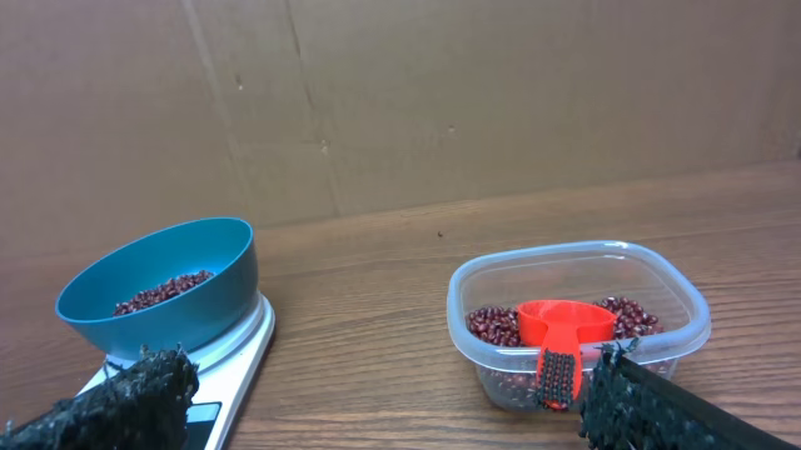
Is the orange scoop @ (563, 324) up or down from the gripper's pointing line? down
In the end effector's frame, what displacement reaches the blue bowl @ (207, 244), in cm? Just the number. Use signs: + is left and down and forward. (+21.0, +13.4, +32.0)
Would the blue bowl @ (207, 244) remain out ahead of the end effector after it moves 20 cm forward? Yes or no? yes
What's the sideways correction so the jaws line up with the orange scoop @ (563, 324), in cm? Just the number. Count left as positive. -10.2
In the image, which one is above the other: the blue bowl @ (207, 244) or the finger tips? the blue bowl @ (207, 244)
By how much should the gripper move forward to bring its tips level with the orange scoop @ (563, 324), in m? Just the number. 0.130
